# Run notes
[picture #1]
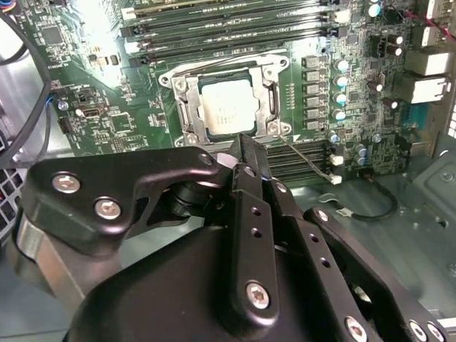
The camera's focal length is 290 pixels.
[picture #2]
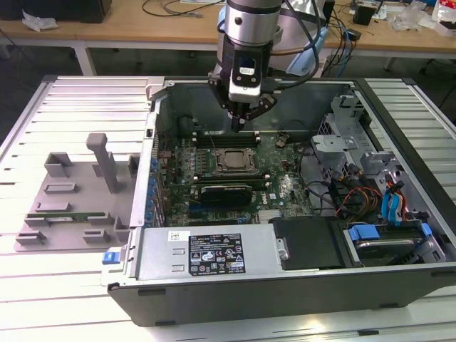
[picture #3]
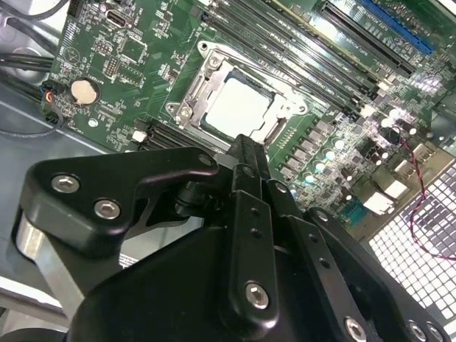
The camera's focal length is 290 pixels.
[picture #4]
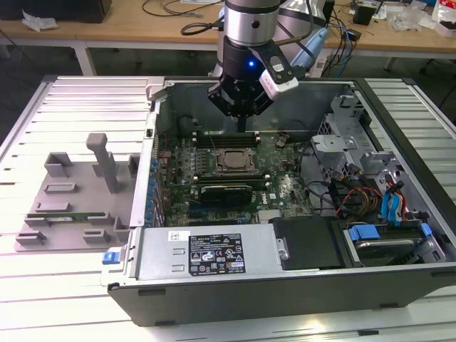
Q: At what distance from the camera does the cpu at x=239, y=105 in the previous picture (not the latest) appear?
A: 23.8 cm
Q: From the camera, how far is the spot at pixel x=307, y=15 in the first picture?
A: 21.1 cm
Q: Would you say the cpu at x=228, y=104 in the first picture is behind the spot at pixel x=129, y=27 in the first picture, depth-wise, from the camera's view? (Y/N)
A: Y
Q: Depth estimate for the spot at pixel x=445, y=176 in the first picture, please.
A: 21.0 cm
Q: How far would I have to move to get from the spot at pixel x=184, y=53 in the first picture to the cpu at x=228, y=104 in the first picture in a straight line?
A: 5.2 cm
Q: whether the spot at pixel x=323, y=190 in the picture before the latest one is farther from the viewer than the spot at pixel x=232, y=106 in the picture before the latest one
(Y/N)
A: Y
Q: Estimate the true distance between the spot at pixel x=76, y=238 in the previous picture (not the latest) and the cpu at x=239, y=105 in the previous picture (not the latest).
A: 19.0 cm
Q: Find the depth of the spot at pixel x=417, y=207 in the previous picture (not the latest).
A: 24.2 cm
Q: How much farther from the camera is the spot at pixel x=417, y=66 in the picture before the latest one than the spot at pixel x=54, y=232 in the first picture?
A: 16.5 cm
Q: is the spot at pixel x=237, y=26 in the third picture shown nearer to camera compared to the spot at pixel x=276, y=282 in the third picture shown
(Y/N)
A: N
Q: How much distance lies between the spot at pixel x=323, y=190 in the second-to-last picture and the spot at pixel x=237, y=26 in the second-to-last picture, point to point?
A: 17.1 cm
